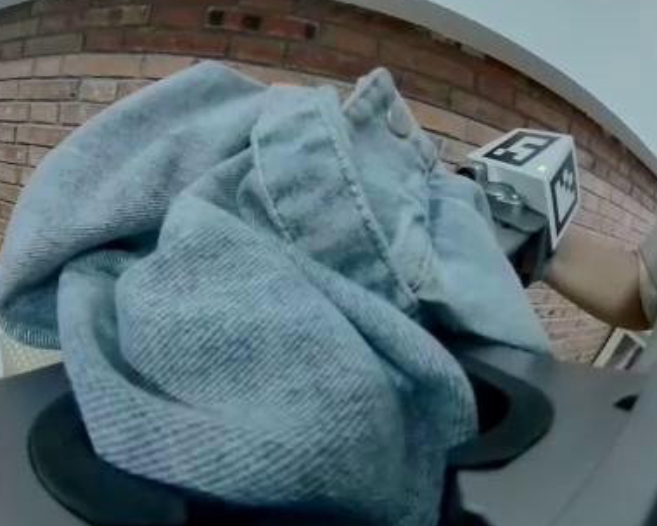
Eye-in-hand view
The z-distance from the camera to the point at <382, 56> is 425 mm.
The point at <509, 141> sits 197 mm from the camera.
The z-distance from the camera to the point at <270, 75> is 420 mm.
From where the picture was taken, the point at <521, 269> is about 176 mm away.
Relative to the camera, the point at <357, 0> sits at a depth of 320 mm.
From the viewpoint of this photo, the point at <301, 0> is 354 mm away.
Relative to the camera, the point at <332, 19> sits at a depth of 381 mm.
